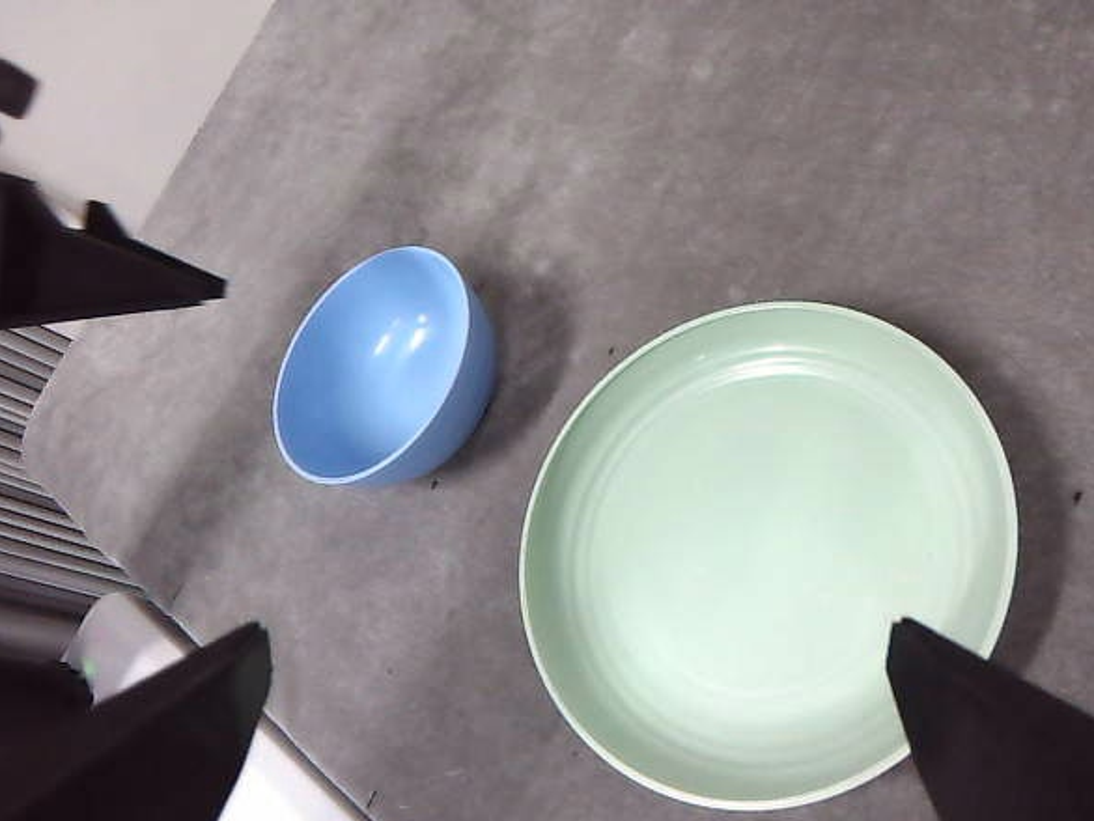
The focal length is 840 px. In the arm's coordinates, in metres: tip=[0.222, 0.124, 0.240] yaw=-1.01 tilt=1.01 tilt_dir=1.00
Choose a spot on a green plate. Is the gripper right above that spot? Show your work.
Green plate: at (781, 484)
Spot straight below the gripper: (934, 800)
Offset right in the picture ≈ -0.036 m
Offset up in the picture ≈ 0.122 m
Picture right, in the arm's axes = (cos(yaw), sin(yaw)) = (cos(-1.01), sin(-1.01)) = (0.532, -0.847)
Picture up, in the arm's axes = (-sin(yaw), cos(yaw)) = (0.847, 0.532)
Move = offset right * picture right + offset up * picture up = -0.036 * (0.532, -0.847) + 0.122 * (0.847, 0.532) = (0.084, 0.095) m
Goal = tip + move = (0.222, 0.124) + (0.084, 0.095) = (0.306, 0.219) m
Length of the move = sqrt(0.084^2 + 0.095^2) = 0.127 m
Lined up (within 0.02 m)? 0.127 >= 0.02, so no
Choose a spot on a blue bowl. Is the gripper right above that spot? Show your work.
Blue bowl: at (387, 374)
Spot straight below the gripper: (934, 800)
Offset right in the picture ≈ -0.258 m
Offset up in the picture ≈ 0.242 m
Picture right, in the arm's axes = (cos(yaw), sin(yaw)) = (cos(-1.01), sin(-1.01)) = (0.532, -0.847)
Picture up, in the arm's axes = (-sin(yaw), cos(yaw)) = (0.847, 0.532)
Move = offset right * picture right + offset up * picture up = -0.258 * (0.532, -0.847) + 0.242 * (0.847, 0.532) = (0.068, 0.347) m
Goal = tip + move = (0.222, 0.124) + (0.068, 0.347) = (0.290, 0.471) m
Length of the move = sqrt(0.068^2 + 0.347^2) = 0.354 m
Lined up (within 0.02 m)? 0.354 >= 0.02, so no
